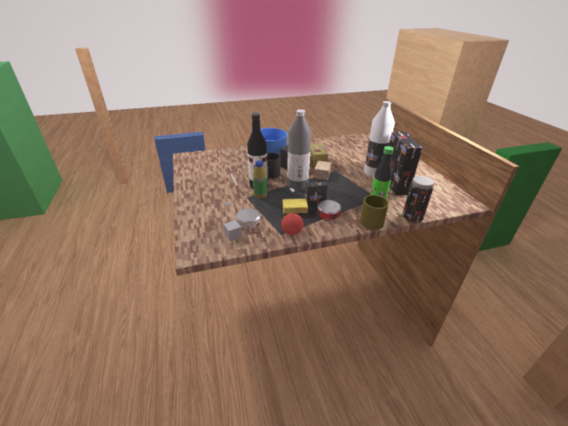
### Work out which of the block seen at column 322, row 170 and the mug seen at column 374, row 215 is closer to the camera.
mug

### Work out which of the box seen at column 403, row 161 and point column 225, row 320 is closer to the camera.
box seen at column 403, row 161

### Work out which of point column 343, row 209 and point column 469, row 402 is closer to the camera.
point column 343, row 209

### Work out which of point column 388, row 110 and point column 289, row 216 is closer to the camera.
point column 289, row 216

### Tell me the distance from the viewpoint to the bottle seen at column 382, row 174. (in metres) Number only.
1.13

